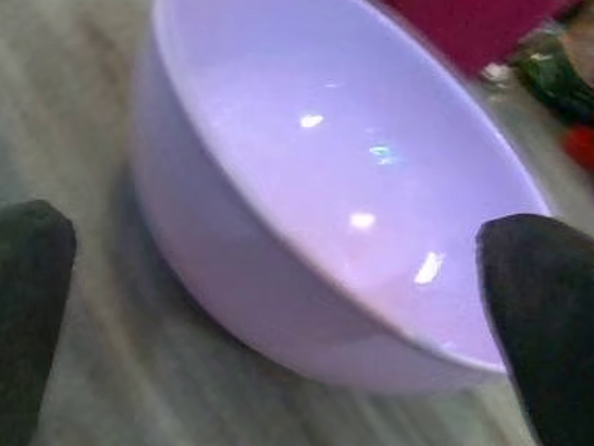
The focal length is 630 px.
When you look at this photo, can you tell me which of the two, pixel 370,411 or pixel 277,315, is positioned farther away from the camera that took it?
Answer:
pixel 370,411
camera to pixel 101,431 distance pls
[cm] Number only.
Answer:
13.1
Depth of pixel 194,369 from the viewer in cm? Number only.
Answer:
15.5
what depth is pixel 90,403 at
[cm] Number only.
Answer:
13.2
